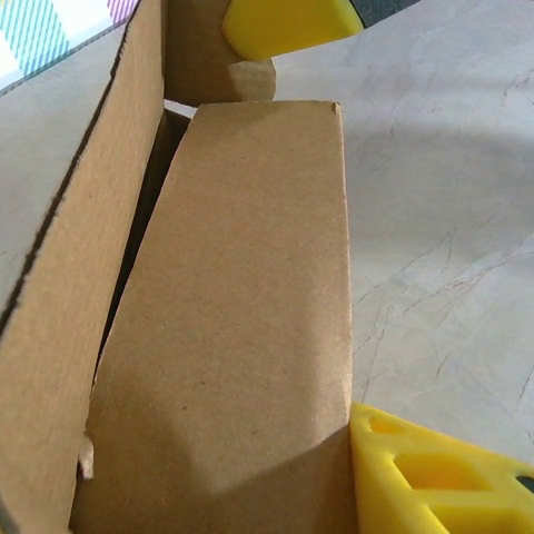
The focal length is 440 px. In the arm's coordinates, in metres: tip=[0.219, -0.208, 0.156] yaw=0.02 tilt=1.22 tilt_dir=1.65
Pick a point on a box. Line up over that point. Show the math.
Box: pixel (172, 333)
Spot straight below the gripper: (210, 433)
Gap right in the image ≈ -0.005 m
Gap up in the image ≈ 0.012 m
Image right, in the arm's axes = (cos(yaw), sin(yaw)) = (cos(0.02), sin(0.02)) = (1.000, 0.020)
Image up, in the arm's axes = (-sin(yaw), cos(yaw)) = (-0.020, 1.000)
Move = gap right × image right + gap up × image up = -0.005 × (1.000, 0.020) + 0.012 × (-0.020, 1.000) = (-0.005, 0.012) m
Target = tip + move = (0.219, -0.208) + (-0.005, 0.012) = (0.214, -0.196) m
Distance to move = √((-0.005)² + 0.012²) = 0.013 m
Lined up before moving (within 0.02 m)? 0.013 < 0.02, so yes
